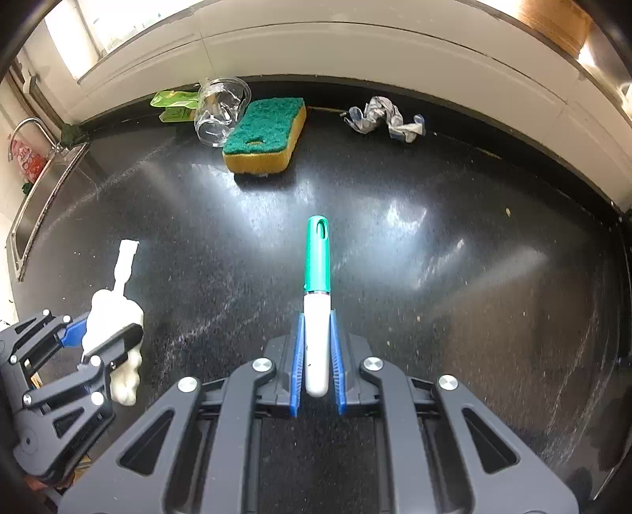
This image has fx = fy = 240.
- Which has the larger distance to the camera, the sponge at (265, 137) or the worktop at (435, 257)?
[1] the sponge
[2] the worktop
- [1]
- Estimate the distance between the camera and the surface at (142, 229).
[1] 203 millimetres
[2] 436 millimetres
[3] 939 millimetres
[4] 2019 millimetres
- [1]
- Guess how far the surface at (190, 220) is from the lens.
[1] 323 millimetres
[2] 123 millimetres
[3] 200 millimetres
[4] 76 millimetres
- [3]
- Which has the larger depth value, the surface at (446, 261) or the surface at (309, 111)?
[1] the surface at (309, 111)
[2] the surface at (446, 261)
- [1]
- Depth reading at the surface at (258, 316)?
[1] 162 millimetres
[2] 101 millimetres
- [1]
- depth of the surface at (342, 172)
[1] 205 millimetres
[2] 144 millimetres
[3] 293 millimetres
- [1]
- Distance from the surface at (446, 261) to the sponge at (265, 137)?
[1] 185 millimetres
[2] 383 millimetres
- [1]
